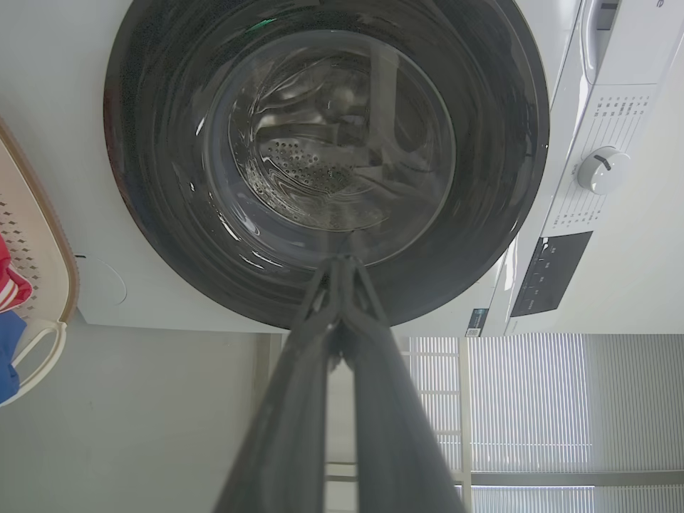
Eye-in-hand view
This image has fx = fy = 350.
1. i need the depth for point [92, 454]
69.7cm
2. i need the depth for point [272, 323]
53.5cm
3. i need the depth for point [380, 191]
47.6cm
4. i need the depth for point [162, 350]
93.8cm
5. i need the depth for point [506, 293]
54.0cm
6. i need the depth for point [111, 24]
35.4cm
